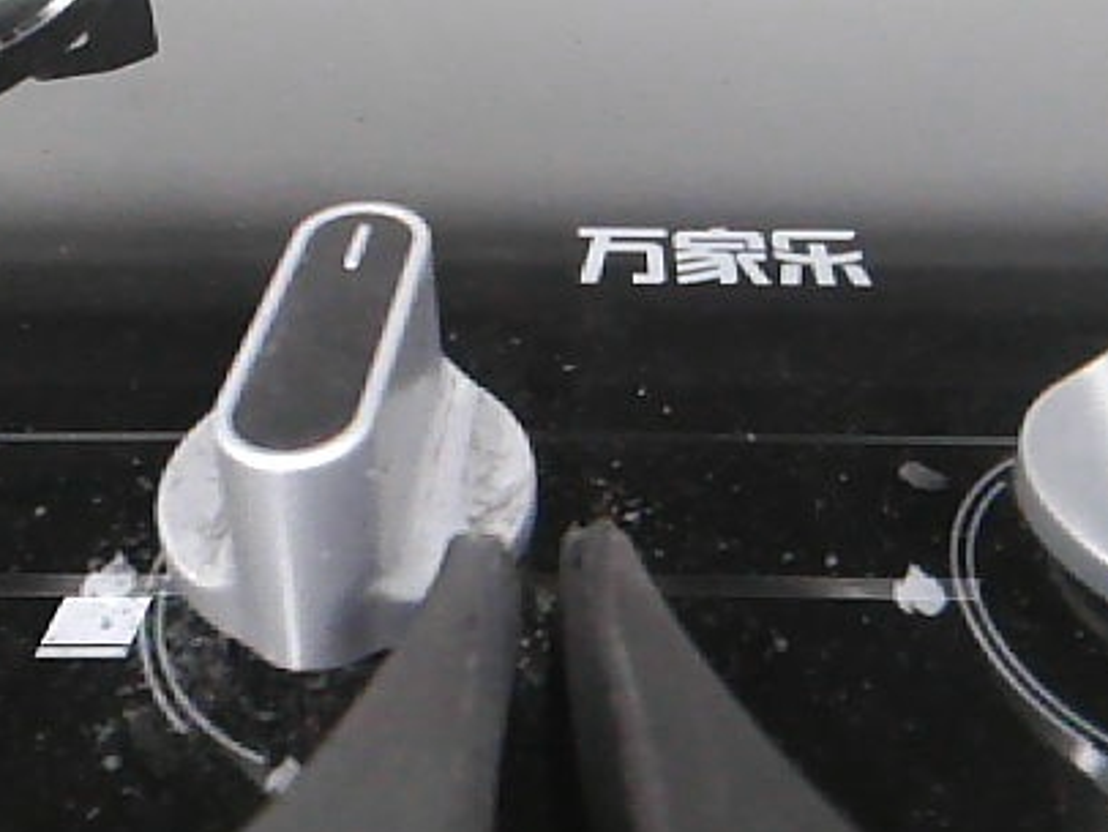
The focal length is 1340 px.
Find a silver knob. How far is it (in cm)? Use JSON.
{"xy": [339, 440], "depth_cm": 12.6}
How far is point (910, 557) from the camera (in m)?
0.166
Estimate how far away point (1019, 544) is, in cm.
16.7
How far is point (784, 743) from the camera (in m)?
0.145
